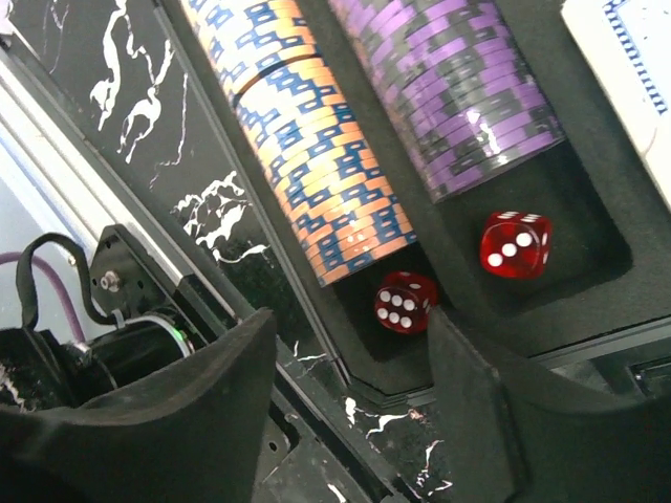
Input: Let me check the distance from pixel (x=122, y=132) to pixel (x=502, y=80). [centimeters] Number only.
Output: 26.4
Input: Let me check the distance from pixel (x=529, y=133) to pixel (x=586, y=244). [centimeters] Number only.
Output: 4.1
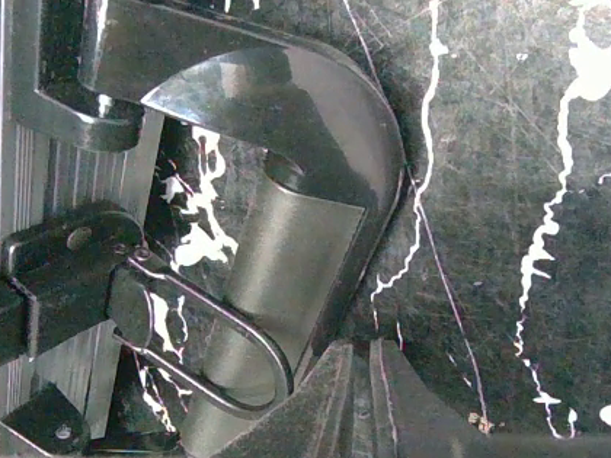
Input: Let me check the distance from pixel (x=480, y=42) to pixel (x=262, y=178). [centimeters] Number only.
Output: 4.8
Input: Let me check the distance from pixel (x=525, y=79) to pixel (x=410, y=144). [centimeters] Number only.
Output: 2.7
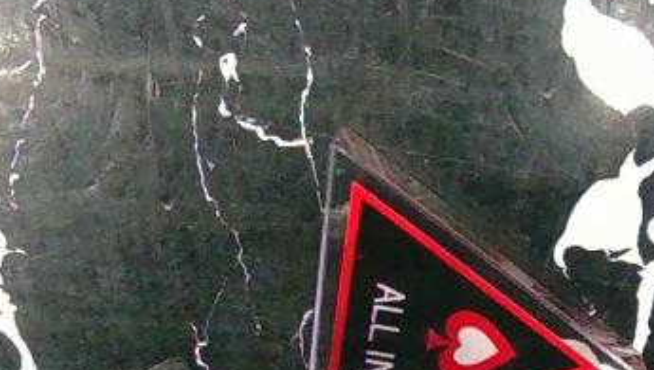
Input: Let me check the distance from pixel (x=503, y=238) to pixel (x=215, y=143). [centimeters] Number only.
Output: 5.3
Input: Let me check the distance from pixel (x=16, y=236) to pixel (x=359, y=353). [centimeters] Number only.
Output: 6.8
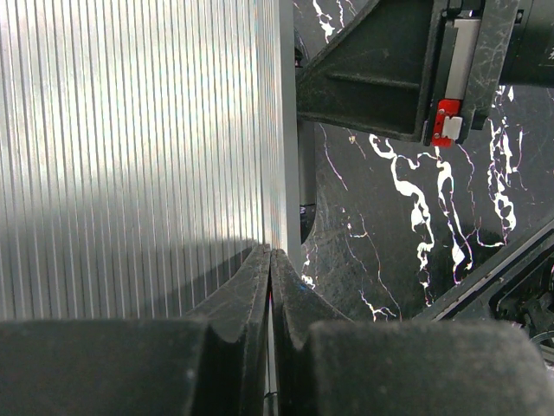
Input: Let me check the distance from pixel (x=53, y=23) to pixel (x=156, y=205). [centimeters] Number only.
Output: 6.5
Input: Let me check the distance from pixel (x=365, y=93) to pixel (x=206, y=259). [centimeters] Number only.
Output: 10.3
